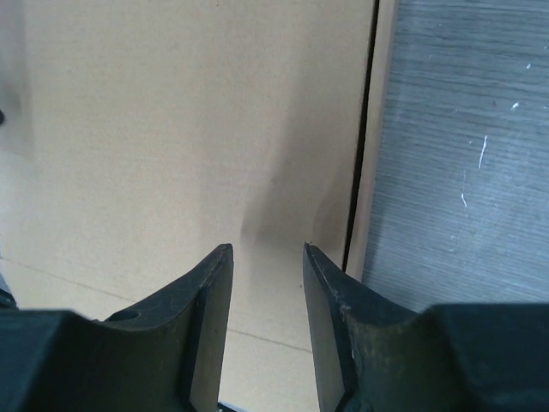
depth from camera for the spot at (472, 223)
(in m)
Roughly 0.184 m.

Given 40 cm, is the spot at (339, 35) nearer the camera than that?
Yes.

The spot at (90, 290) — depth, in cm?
Roughly 31.6 cm.

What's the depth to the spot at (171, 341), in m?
Roughly 0.062 m.

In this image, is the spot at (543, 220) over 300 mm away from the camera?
No.

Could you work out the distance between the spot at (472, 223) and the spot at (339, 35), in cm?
Roughly 12.5 cm.

